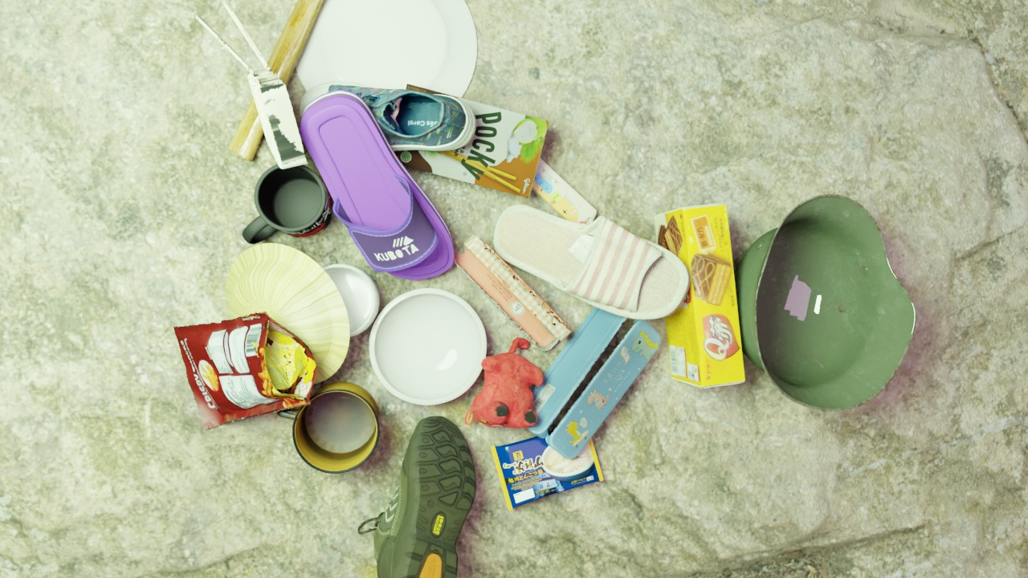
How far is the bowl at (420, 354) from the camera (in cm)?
95.9
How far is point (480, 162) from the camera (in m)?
0.939
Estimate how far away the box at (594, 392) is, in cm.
98.2
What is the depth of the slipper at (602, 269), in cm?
93.5
